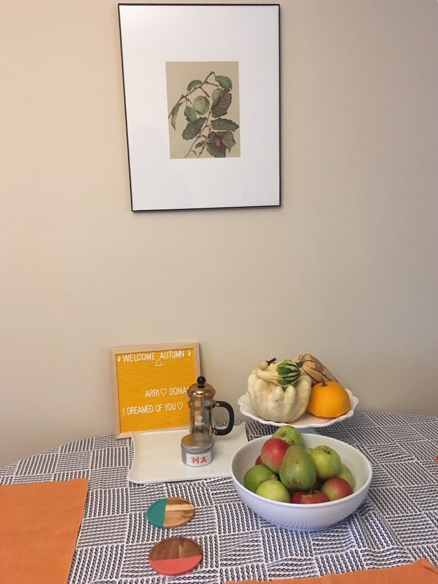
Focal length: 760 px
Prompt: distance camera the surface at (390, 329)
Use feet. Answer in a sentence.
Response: The camera is separated from the surface at (390, 329) by 6.6 ft.

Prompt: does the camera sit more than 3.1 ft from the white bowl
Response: Yes.

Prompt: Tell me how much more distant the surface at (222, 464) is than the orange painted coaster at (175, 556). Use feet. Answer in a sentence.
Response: The surface at (222, 464) sits deeper in the scene than the orange painted coaster at (175, 556), by 1.0 ft.

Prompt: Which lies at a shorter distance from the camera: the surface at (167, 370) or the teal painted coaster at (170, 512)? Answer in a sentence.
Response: For the surface at (167, 370) versus the teal painted coaster at (170, 512), closer to the camera is the teal painted coaster at (170, 512).

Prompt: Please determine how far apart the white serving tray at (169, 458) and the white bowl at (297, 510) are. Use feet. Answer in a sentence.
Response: As the crow flies, the white serving tray at (169, 458) to the white bowl at (297, 510) is 1.4 ft.

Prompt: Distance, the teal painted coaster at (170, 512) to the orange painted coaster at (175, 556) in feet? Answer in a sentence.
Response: The 3D distance between the teal painted coaster at (170, 512) and the orange painted coaster at (175, 556) comes to 0.4 ft.

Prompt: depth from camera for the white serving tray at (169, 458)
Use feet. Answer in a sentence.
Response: Seen from the camera, the white serving tray at (169, 458) lies at a depth of 5.9 ft.

